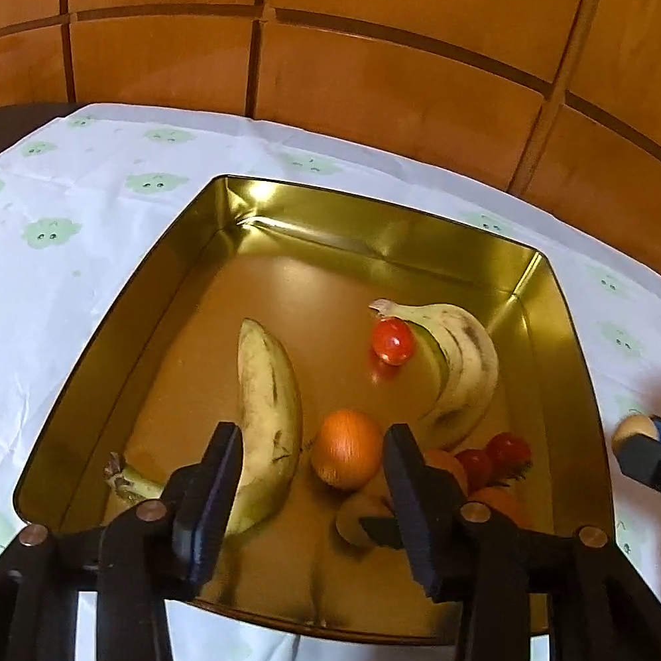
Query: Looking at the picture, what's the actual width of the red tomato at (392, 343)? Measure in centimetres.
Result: 2.6 cm.
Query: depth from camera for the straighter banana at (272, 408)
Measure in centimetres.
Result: 19.4 cm.
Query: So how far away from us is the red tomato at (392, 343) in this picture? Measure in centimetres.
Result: 24.3 cm.
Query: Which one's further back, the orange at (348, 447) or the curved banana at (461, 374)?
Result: The curved banana.
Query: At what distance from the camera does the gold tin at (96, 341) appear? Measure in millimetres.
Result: 183 mm.
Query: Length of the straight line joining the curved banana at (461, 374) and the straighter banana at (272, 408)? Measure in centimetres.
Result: 11.6 cm.
